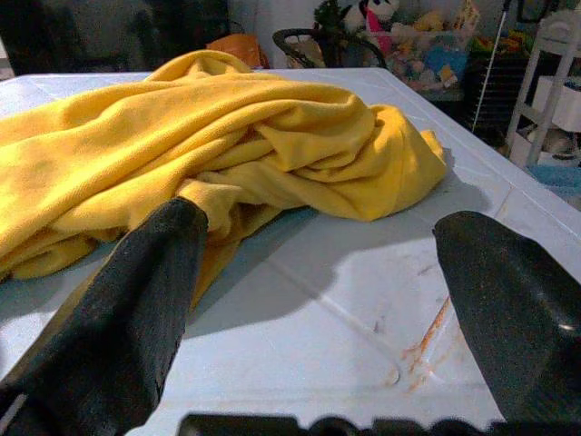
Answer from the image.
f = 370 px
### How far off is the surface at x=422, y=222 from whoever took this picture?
0.25 m

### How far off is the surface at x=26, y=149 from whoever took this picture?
0.21 m

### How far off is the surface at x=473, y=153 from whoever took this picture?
0.37 m

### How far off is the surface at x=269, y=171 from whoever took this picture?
0.21 m

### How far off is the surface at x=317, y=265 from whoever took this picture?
0.21 m

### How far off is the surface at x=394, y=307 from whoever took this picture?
0.19 m

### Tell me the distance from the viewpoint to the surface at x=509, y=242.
0.08 m

